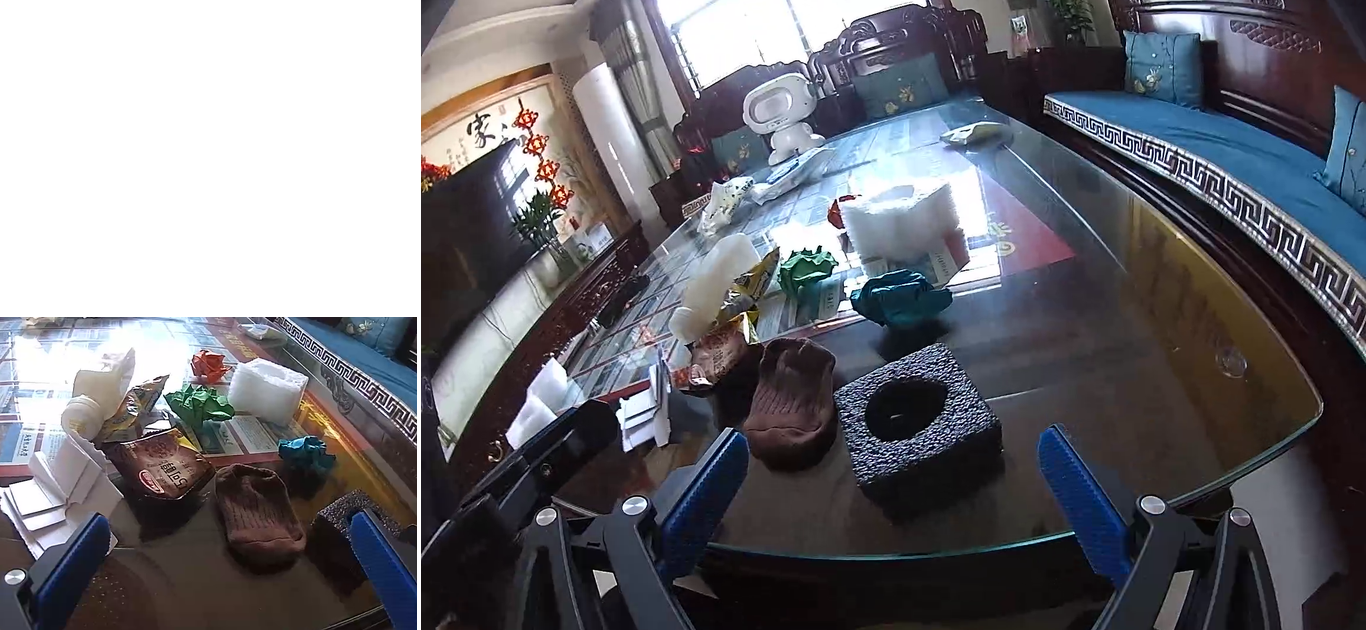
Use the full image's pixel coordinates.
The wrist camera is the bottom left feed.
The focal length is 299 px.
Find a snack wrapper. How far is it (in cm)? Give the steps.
Position in the image: (166, 470)
Edge pixels: (124, 478), (203, 455)
Size in the image = √((203 - 124)² + (478 - 455)²) = 82 px
Real size ≈ 6.5 cm
Distance from the camera = focal length × real size / size in the image = 299 × 6.5 / 82 = 23.7 cm
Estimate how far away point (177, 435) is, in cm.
25.8
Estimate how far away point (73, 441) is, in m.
0.204
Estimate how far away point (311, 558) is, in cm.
21.4
